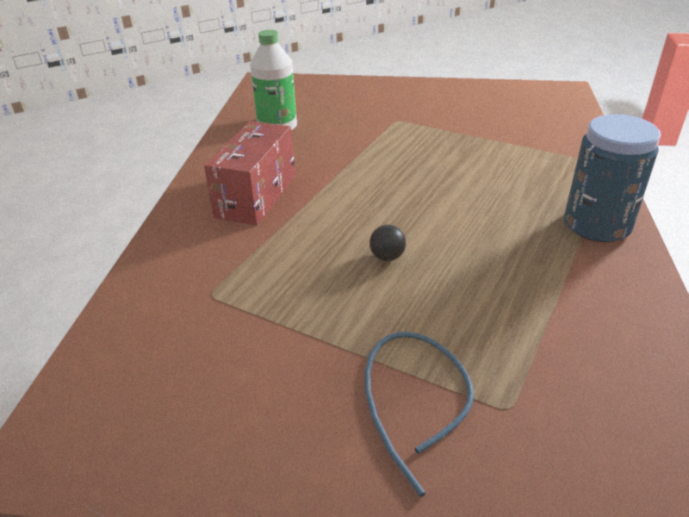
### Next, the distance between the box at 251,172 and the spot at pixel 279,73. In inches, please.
10.5

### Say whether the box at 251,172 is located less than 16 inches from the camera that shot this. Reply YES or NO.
NO

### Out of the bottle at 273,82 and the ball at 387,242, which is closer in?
ball

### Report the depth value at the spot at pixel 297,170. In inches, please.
35.0

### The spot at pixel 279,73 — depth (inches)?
36.6

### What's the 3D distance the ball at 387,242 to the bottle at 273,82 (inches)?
15.3

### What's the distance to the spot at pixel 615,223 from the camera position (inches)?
27.9

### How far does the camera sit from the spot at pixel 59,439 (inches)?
20.8

